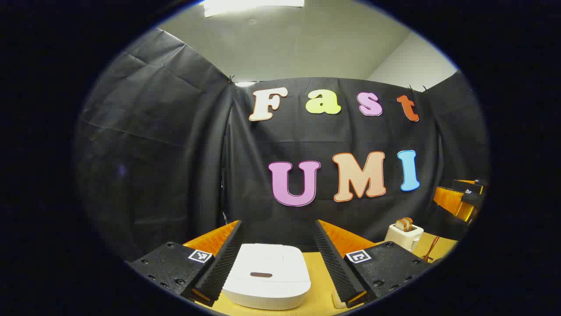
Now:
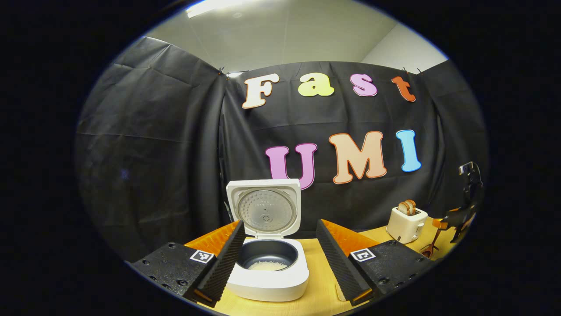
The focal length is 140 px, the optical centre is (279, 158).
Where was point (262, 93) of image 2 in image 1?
[269, 106]
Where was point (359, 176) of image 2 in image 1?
[359, 195]
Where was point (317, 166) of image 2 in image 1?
[319, 184]
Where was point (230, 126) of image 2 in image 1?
[235, 137]
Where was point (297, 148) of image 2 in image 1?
[300, 165]
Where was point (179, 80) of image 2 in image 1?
[190, 84]
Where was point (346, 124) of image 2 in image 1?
[350, 143]
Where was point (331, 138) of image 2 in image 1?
[335, 157]
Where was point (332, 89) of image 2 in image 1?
[339, 107]
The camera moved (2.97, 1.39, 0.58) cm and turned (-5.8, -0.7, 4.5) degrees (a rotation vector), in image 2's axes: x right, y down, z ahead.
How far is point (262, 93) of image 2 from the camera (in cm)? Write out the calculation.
Same point in image 1: (269, 106)
Lens distortion: too large to triangulate
Depth by eye ≈ 87.5 cm
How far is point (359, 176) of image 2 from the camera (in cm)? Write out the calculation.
Same point in image 1: (359, 195)
Lens distortion: too large to triangulate
Depth by eye ≈ 66.8 cm
